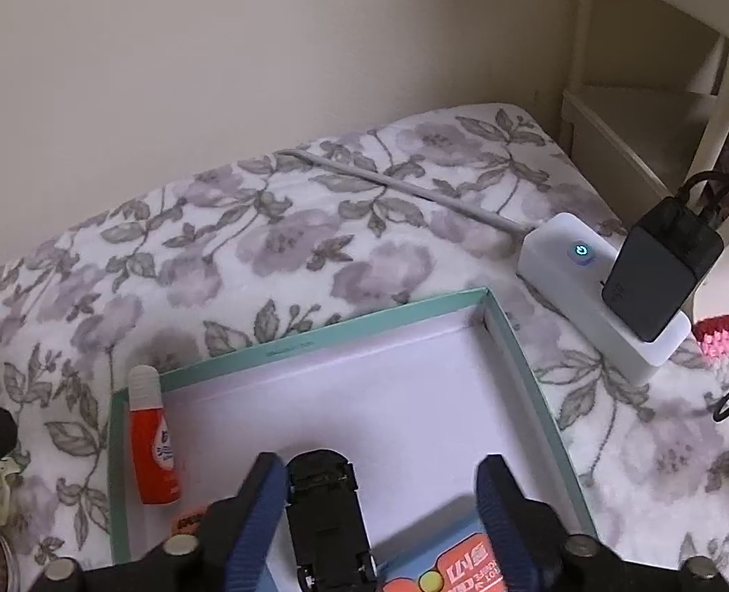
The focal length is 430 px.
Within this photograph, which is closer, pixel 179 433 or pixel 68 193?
pixel 179 433

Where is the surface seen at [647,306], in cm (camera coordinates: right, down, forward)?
(14.1, 0.1, 18.3)

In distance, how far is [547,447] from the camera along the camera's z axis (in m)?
0.186

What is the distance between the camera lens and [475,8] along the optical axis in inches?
13.28

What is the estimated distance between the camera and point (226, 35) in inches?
12.26

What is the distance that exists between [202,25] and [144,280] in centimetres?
22.1

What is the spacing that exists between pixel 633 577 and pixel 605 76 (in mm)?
509

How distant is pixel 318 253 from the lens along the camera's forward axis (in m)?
0.295

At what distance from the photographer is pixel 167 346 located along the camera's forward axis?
26.8 centimetres

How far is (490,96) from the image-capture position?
1.351ft

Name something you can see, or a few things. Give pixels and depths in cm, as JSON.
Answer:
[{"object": "toy car", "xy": [329, 539], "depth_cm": 16.3}, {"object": "tray", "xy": [329, 338], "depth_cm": 23.0}]

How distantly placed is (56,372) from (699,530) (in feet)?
1.448

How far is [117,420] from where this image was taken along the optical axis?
21.2 cm

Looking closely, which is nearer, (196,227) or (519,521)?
(519,521)

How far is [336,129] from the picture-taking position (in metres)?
0.402

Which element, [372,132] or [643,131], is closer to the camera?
[372,132]

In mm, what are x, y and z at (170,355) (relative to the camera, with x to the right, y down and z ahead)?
(-128, 36, 263)

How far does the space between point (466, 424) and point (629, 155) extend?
29.6cm
